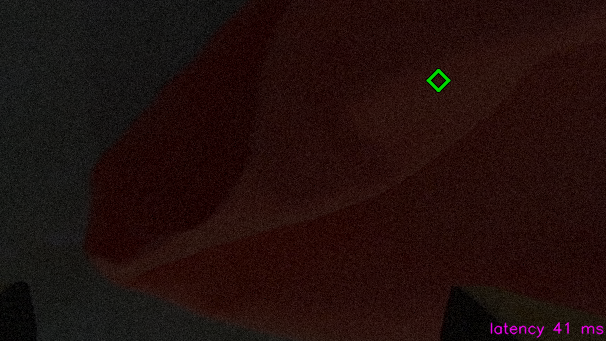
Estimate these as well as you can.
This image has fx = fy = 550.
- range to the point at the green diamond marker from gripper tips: 12.0 centimeters
